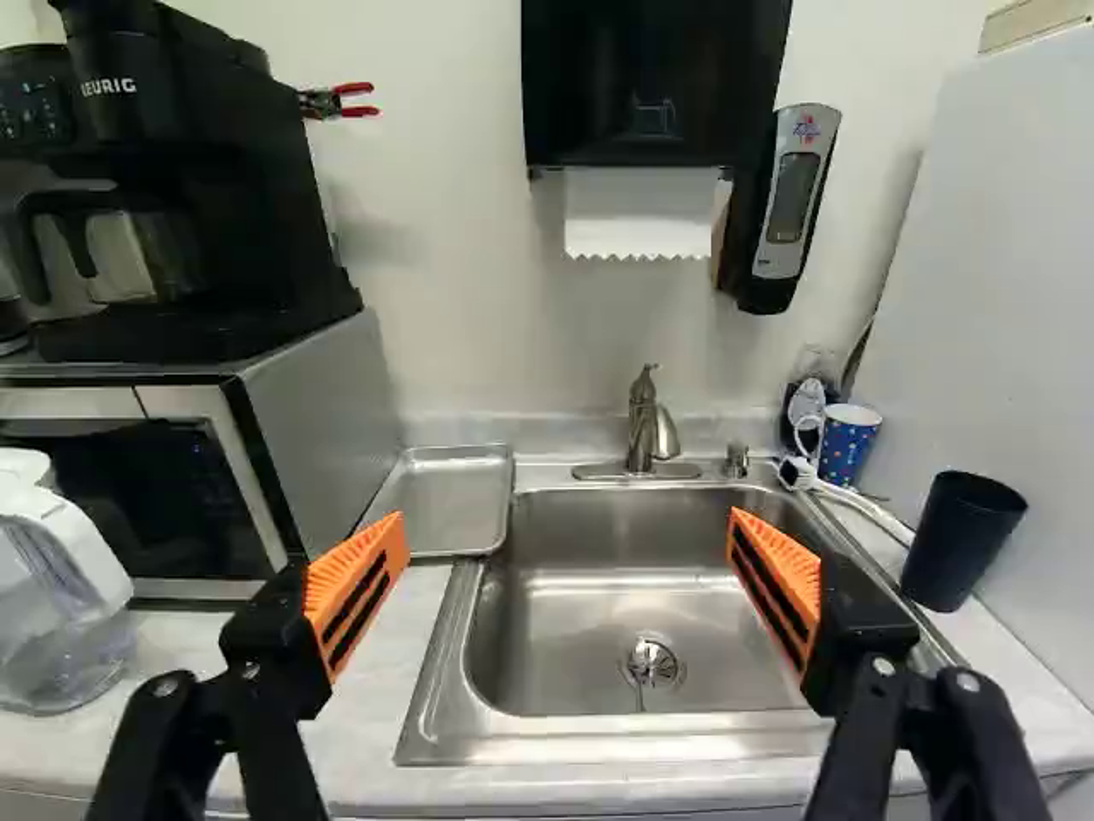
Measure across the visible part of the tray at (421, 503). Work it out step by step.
Actual size ~ 23.5 cm
Edge pixels: (372, 506), (510, 499)
Size in the image = sqrt((510 - 372)**2 + (506 - 499)**2) = 138 px
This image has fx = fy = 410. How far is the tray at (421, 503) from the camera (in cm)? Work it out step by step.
Distance from the camera = focal length * actual size / size in the image = 410 * 23.5 / 138 = 69.8 cm
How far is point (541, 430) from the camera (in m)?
0.87
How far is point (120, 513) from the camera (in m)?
0.45
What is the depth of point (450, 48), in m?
0.60
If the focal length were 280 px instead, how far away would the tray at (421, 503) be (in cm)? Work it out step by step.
Distance from the camera = focal length * actual size / size in the image = 280 * 23.5 / 138 = 47.7 cm
